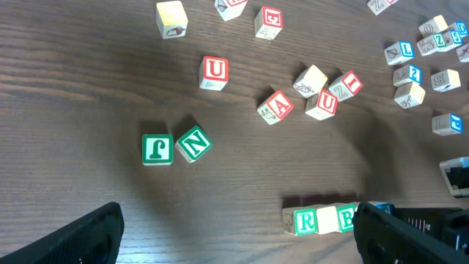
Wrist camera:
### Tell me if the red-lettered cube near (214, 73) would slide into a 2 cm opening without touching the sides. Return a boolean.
False

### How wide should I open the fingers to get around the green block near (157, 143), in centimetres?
3.0

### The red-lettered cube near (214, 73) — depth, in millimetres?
285

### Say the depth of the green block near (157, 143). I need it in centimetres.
24.9

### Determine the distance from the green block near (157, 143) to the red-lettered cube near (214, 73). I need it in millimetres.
106

